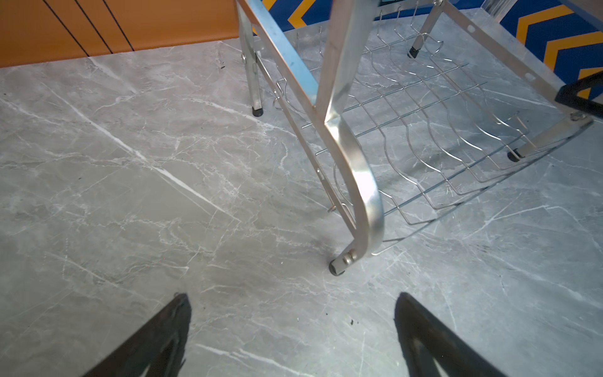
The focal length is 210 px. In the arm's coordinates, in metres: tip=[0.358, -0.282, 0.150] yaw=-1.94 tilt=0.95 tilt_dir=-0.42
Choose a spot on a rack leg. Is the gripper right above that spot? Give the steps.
Rack leg: pixel (246, 32)
Going straight down, the gripper lands at: (282, 306)
Error right in the picture ~ -0.047 m
Error up in the picture ~ 0.235 m
Picture right, in the arm's axes = (cos(yaw), sin(yaw)) = (cos(-1.94), sin(-1.94)) = (-0.361, -0.933)
Picture up, in the arm's axes = (-sin(yaw), cos(yaw)) = (0.933, -0.361)
Move = error right * picture right + error up * picture up = -0.047 * (-0.361, -0.933) + 0.235 * (0.933, -0.361) = (0.236, -0.041) m
Goal = tip + move = (0.358, -0.282) + (0.236, -0.041) = (0.594, -0.323) m
Length of the move = sqrt(0.236**2 + (-0.041)**2) = 0.240 m
Lined up (within 0.02 m)? 0.240 >= 0.02, so no
